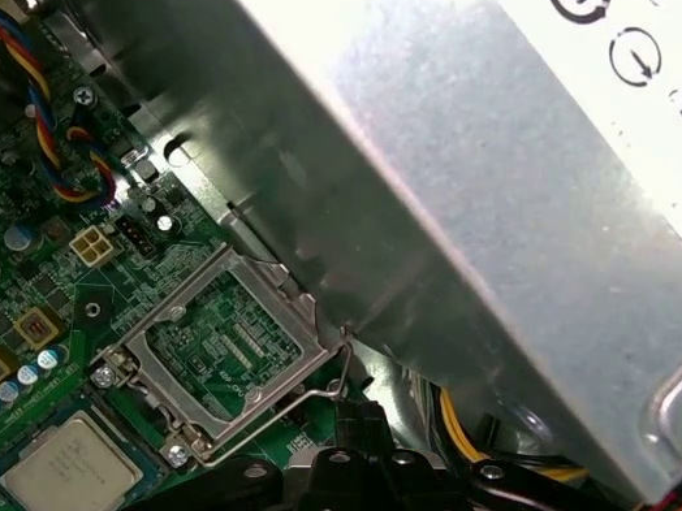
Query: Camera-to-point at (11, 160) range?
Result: Around 0.156 m.
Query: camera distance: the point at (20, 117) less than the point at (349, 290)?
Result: No.
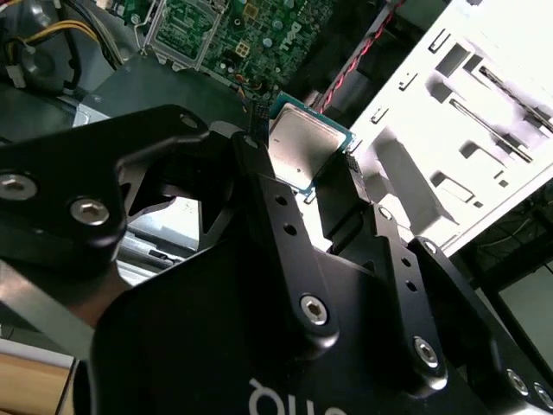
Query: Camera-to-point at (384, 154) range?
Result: Around 0.392 m.
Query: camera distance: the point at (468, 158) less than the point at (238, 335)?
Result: No.
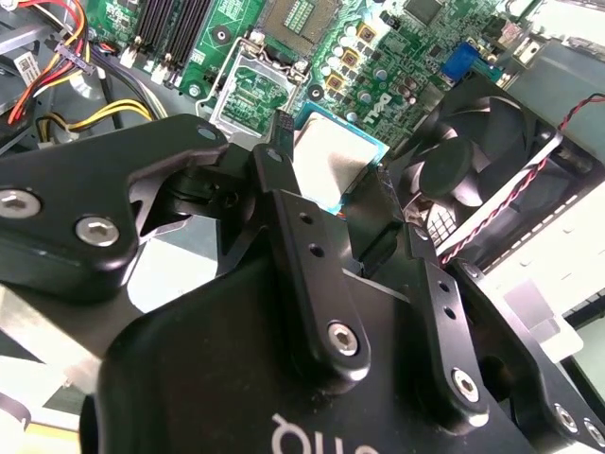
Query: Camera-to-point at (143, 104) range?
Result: Around 0.258 m.
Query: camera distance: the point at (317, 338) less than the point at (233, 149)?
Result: Yes.
